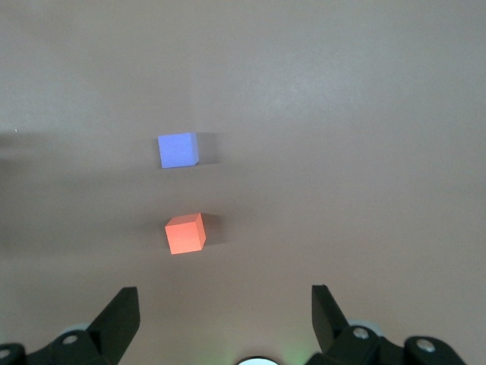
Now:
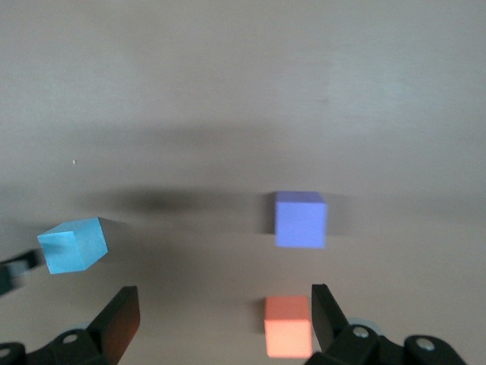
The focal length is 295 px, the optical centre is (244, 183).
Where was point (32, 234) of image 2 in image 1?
out of view
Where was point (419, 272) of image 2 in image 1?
[277, 184]
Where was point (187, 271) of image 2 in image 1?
[112, 206]
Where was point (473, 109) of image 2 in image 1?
[287, 64]
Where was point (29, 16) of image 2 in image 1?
out of view
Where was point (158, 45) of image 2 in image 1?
[70, 38]
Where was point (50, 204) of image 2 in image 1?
[1, 165]
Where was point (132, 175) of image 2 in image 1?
[63, 135]
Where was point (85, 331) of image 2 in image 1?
on the gripper
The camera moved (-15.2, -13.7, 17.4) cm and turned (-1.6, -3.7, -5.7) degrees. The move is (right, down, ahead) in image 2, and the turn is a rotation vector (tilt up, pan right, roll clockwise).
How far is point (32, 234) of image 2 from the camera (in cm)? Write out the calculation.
Match in image 1: out of view, so can't triangulate
Depth ≈ 49.0 cm
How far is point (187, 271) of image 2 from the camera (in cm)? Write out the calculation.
Match in image 1: (112, 206)
Lens distortion: small
With the camera's turn undone = (112, 206) rotated by (1.6, 3.7, 5.7) degrees = (133, 185)
Parallax in y = 185 - 271 = -86 px
Pixels from centre = 185 - 183 = 2 px
Depth = (focal length * move down - pixels from centre * move ahead) / parallax = (295 * (-13.7) - 2 * 17.4) / (-86) = (-4041.5 - 34.8) / (-86) = -4076.3 / (-86) = 47.4 cm
